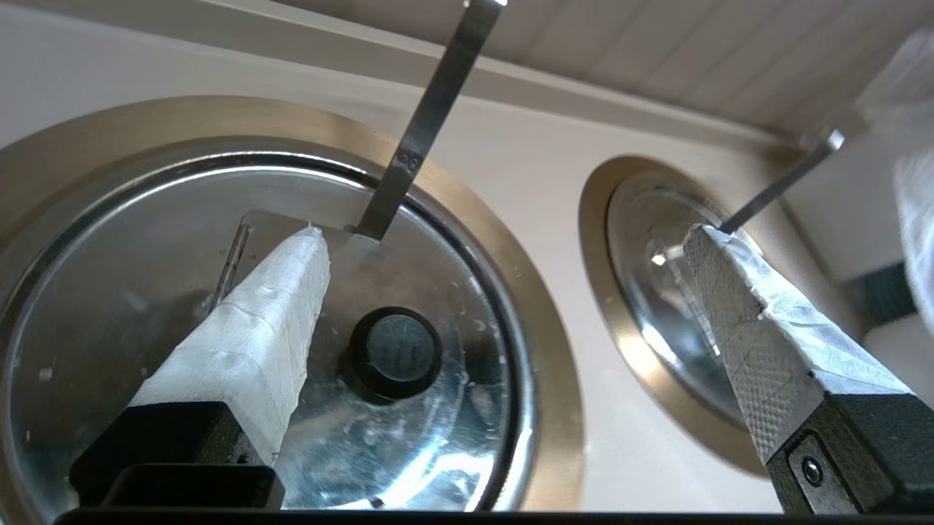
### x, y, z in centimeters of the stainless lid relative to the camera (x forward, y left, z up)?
(20.4, 14.8, 1.4)

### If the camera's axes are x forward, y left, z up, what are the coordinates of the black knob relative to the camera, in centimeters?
(22.4, 3.4, -3.8)

